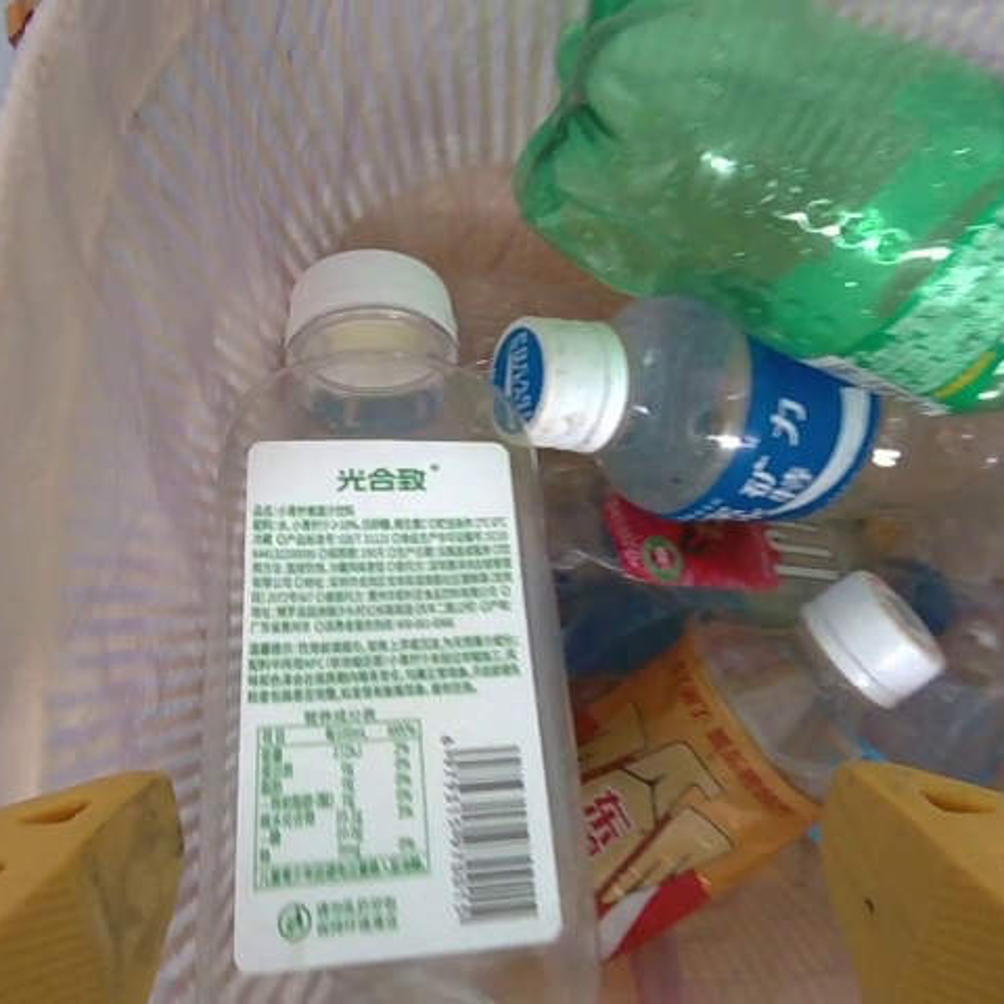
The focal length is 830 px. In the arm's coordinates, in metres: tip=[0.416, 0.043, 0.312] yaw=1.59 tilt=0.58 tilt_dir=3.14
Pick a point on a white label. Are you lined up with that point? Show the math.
White label: at (390, 691)
Where the gripper would land: (499, 737)
Offset right in the image ≈ -0.020 m
Offset up in the image ≈ 0.008 m
Image right, in the arm's axes = (cos(yaw), sin(yaw)) = (cos(1.59), sin(1.59)) = (-0.019, 1.000)
Image up, in the arm's axes = (-sin(yaw), cos(yaw)) = (-1.000, -0.019)
Move = offset right × image right + offset up × image up = -0.020 × (-0.019, 1.000) + 0.008 × (-1.000, -0.019) = (-0.008, -0.020) m
Goal = tip + move = (0.416, 0.043) + (-0.008, -0.020) = (0.408, 0.023) m
Distance to move = √((-0.008)² + (-0.020)²) = 0.022 m
Lined up (within 0.02 m)? 0.022 ≥ 0.02, so no
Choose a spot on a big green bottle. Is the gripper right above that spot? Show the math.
Big green bottle: at (850, 199)
Where the gripper would land: (499, 737)
Offset right in the image ≈ 0.062 m
Offset up in the image ≈ 0.091 m
Image right, in the arm's axes = (cos(yaw), sin(yaw)) = (cos(1.59), sin(1.59)) = (-0.019, 1.000)
Image up, in the arm's axes = (-sin(yaw), cos(yaw)) = (-1.000, -0.019)
Move = offset right × image right + offset up × image up = 0.062 × (-0.019, 1.000) + 0.091 × (-1.000, -0.019) = (-0.092, 0.060) m
Goal = tip + move = (0.416, 0.043) + (-0.092, 0.060) = (0.324, 0.103) m
Distance to move = √((-0.092)² + 0.060²) = 0.110 m
Lined up (within 0.02 m)? 0.110 ≥ 0.02, so no
